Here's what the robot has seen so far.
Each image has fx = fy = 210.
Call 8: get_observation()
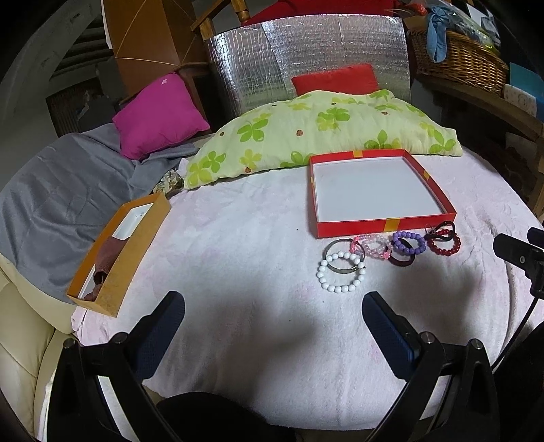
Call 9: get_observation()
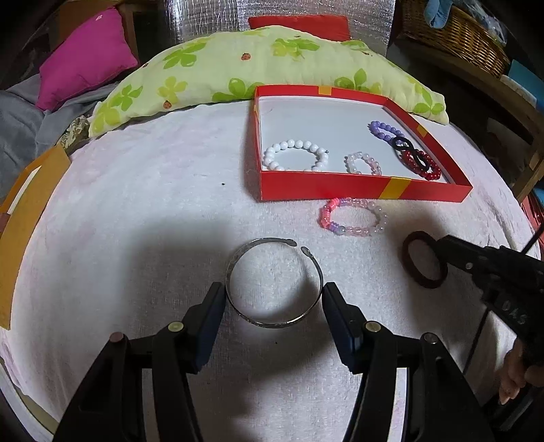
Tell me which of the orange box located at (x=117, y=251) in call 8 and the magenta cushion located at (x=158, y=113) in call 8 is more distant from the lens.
magenta cushion
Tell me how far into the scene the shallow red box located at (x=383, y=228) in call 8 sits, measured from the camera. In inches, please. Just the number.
12.2
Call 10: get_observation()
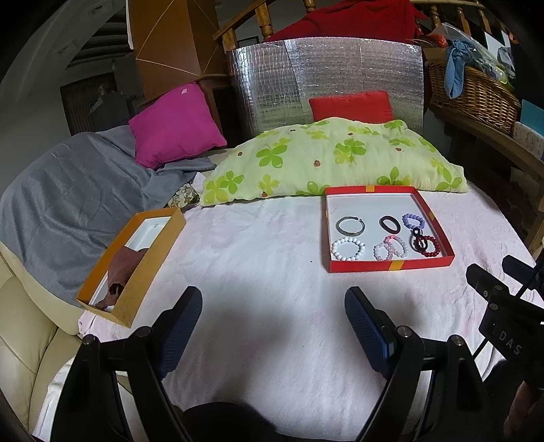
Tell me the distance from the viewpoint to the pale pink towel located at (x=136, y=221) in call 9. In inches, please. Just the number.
6.7
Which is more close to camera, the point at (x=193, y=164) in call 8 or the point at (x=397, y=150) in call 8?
point at (x=397, y=150) in call 8
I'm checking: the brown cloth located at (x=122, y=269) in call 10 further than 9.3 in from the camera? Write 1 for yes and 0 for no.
1
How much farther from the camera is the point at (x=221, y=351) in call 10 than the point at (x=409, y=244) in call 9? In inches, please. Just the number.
5.5
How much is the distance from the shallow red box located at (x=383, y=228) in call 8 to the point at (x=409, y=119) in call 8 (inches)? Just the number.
16.2
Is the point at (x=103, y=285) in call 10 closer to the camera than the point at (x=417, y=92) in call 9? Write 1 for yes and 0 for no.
0
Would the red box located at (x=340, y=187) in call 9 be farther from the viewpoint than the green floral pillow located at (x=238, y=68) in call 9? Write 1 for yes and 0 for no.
0
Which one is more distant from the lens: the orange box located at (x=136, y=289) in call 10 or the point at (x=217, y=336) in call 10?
orange box located at (x=136, y=289) in call 10
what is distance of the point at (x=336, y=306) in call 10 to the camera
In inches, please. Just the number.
12.6
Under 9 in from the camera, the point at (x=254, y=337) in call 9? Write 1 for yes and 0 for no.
1
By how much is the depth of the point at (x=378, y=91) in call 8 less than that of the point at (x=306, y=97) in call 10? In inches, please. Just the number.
11.1
